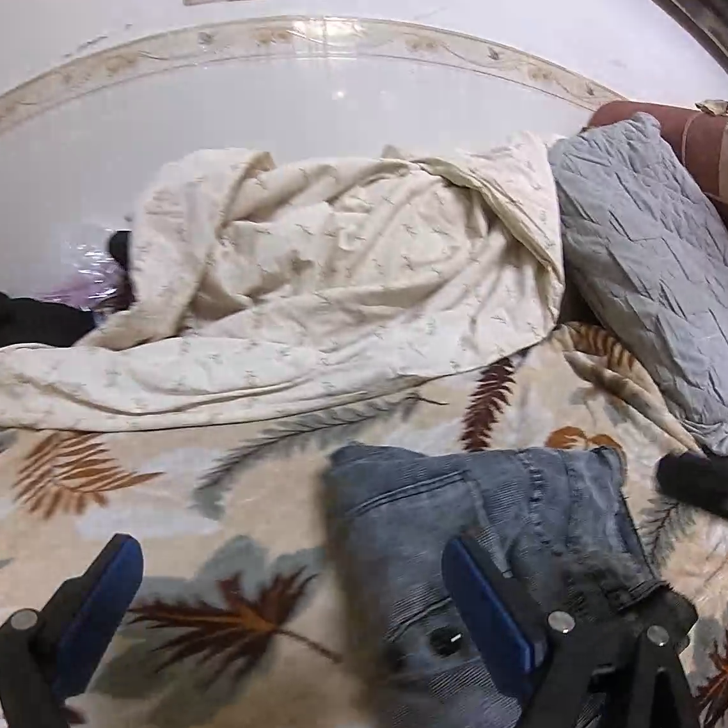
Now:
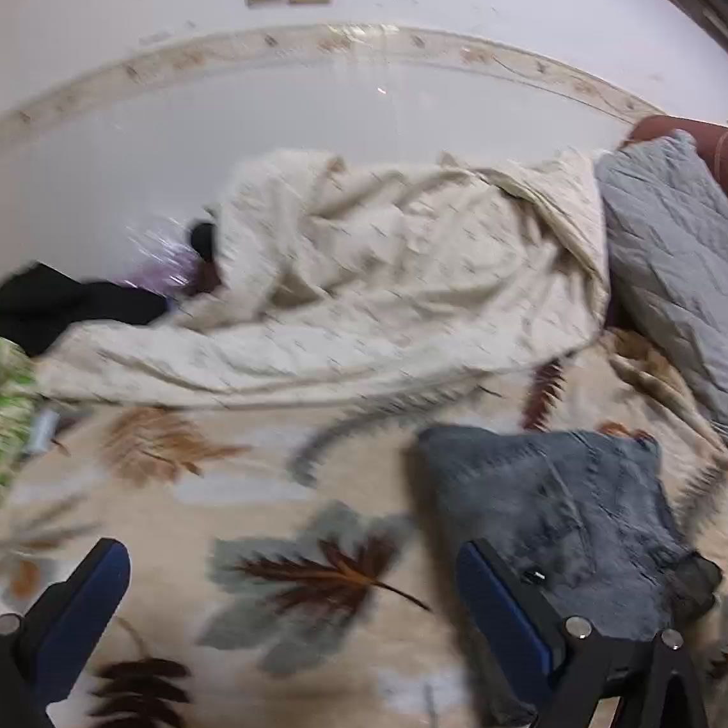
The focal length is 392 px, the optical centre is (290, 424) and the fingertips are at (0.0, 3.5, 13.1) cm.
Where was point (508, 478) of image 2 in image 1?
[426, 515]
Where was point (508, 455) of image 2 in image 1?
[429, 485]
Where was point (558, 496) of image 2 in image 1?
[483, 537]
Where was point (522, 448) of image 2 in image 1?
[447, 475]
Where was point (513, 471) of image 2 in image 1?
[432, 507]
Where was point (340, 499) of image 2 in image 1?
[246, 532]
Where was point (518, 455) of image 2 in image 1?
[441, 485]
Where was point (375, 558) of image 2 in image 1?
[280, 601]
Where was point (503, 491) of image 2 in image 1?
[417, 531]
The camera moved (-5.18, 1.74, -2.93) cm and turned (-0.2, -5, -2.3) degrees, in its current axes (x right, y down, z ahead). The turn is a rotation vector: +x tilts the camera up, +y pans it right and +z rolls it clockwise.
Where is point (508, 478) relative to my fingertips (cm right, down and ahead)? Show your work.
Same point in image 1: (426, 515)
Lens distortion: too large to triangulate
Estimated depth ≈ 23.5 cm
Right of the camera ≈ 14.9 cm
Down from the camera ≈ 3.7 cm
From the fingertips = (right, down, depth) − fingertips = (14.9, 3.7, 23.5) − (0.0, 3.5, 13.1) = (14.9, 0.2, 10.4) cm
Is that point where the fingertips would close? no
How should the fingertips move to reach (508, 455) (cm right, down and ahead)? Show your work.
Same point in image 1: (429, 485)
Lens distortion: too large to triangulate
Estimated depth ≈ 24.7 cm
Right of the camera ≈ 15.5 cm
Down from the camera ≈ 2.2 cm
From the fingertips = (right, down, depth) − fingertips = (15.5, 2.2, 24.7) − (0.0, 3.5, 13.1) = (15.5, -1.3, 11.6) cm
Is that point where the fingertips would close? no
